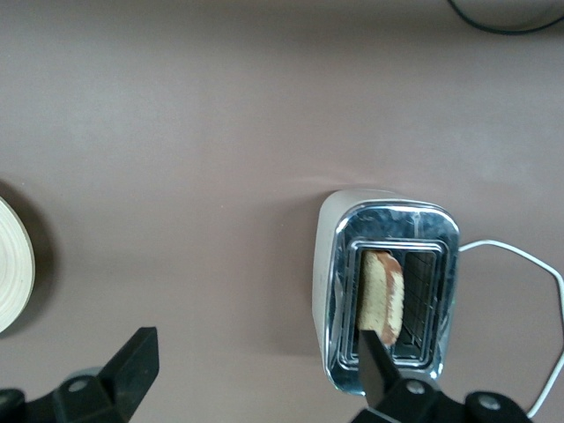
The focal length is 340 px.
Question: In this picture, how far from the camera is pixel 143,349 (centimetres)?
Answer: 13.4 centimetres.

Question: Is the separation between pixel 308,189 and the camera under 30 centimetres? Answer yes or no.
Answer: no

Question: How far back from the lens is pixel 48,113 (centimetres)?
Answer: Its depth is about 54.0 centimetres.

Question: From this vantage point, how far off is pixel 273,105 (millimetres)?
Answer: 543 millimetres.

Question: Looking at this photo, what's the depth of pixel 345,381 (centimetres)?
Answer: It's about 42.4 centimetres away.

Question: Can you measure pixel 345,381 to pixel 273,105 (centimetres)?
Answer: About 41.1 centimetres, straight-line.

